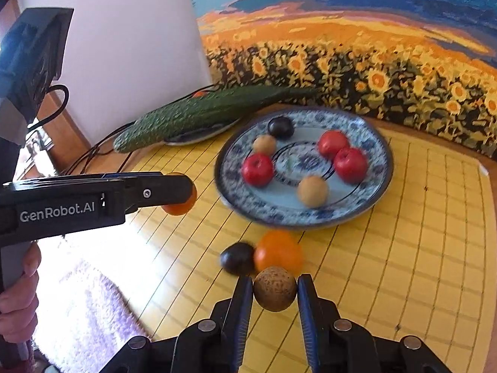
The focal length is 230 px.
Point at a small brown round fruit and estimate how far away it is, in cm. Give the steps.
Location: (275, 288)
Edges: (275, 266), (275, 312)
Size in pixels = 312 - 266 = 46 px
Actual size ≈ 2.4 cm
Distance = focal length · actual size / size in pixels = 230 · 2.4 / 46 = 12.0 cm
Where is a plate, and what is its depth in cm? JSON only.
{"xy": [357, 193], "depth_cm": 18.9}
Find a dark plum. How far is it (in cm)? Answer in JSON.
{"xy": [237, 258], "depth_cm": 16.0}
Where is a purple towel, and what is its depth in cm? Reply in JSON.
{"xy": [88, 308], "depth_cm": 16.6}
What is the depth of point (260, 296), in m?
0.115
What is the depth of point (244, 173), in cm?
20.2
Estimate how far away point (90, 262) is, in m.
0.212
